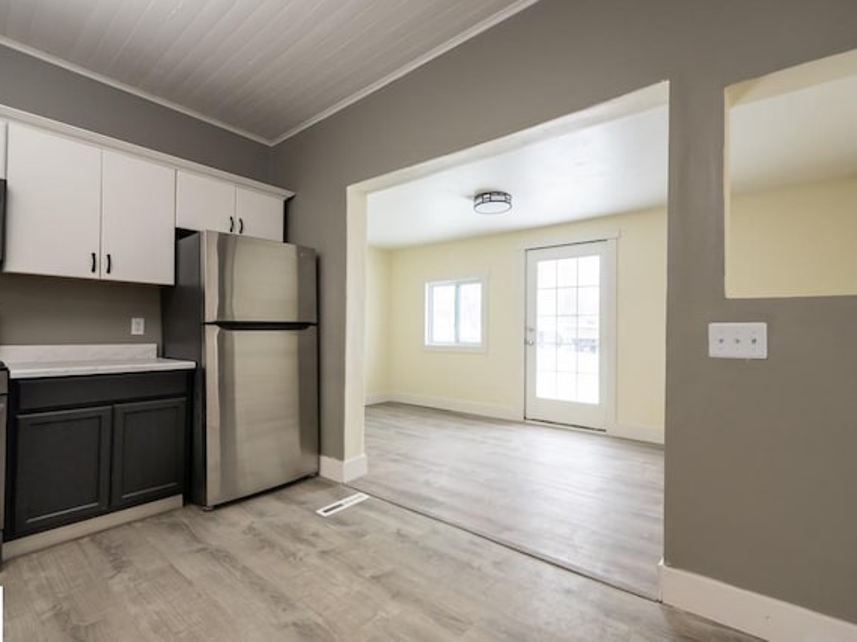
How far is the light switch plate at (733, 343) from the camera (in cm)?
156.3
